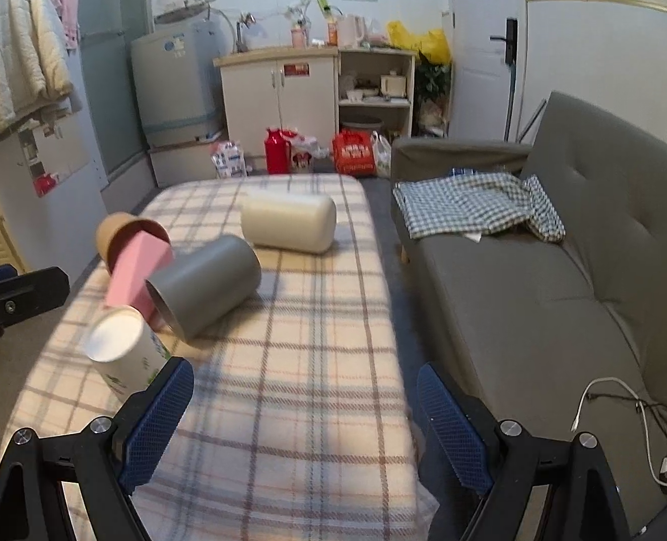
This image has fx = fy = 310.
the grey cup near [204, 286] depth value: 255 mm.
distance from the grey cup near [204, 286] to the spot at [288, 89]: 1792 mm.
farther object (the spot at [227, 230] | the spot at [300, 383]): The spot at [227, 230].
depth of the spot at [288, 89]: 1649 mm.
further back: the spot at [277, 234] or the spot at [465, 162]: The spot at [465, 162].
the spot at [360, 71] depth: 1784 mm.
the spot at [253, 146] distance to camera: 1867 mm.
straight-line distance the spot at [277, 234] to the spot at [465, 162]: 923 mm.
